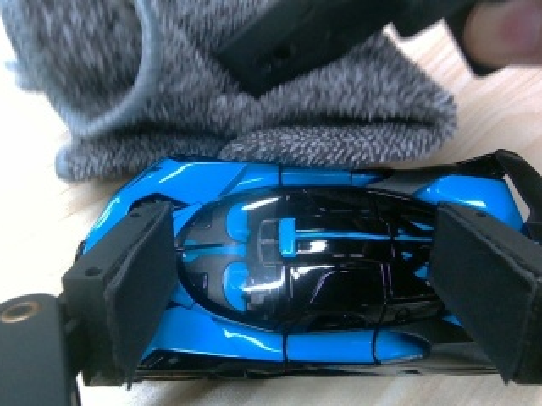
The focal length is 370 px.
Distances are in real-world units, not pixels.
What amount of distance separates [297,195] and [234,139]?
3.8 centimetres

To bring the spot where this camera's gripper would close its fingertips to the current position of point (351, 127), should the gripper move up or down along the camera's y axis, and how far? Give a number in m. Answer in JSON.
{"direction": "up", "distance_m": 0.032}

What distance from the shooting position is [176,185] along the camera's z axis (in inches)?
4.06

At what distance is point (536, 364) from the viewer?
0.06 m

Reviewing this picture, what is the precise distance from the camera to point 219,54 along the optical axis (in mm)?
117

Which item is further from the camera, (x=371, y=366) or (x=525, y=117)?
(x=525, y=117)

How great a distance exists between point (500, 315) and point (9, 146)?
0.17 metres

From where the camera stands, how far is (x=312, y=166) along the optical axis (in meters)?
0.11

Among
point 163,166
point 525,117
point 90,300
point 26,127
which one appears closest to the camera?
point 90,300

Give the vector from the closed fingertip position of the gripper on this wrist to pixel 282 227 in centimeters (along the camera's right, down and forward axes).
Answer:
(-0.6, -0.1, -2.0)

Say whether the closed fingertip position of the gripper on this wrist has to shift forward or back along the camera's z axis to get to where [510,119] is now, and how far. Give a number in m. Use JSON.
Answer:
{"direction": "forward", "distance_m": 0.070}

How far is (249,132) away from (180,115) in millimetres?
24

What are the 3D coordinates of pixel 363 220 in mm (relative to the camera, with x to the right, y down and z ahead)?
(24, 5, 94)

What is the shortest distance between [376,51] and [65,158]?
0.354ft

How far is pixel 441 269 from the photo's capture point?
8.6cm

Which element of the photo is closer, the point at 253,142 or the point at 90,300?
the point at 90,300

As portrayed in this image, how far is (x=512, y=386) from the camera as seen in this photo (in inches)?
4.35

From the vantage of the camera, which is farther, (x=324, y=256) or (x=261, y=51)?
(x=261, y=51)

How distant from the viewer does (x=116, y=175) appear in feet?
0.47

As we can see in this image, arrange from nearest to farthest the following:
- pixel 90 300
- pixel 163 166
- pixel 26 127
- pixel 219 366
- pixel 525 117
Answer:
1. pixel 90 300
2. pixel 219 366
3. pixel 163 166
4. pixel 26 127
5. pixel 525 117

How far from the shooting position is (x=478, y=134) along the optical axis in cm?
17.6

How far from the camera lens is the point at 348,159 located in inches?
4.27

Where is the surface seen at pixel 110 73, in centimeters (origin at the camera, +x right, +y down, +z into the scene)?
(-5.0, -4.1, 11.5)

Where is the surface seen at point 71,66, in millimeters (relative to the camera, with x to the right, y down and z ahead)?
(-62, -42, 113)

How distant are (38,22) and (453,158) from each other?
0.17 metres

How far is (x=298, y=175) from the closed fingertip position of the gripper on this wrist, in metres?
0.02

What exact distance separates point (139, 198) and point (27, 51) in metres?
0.06
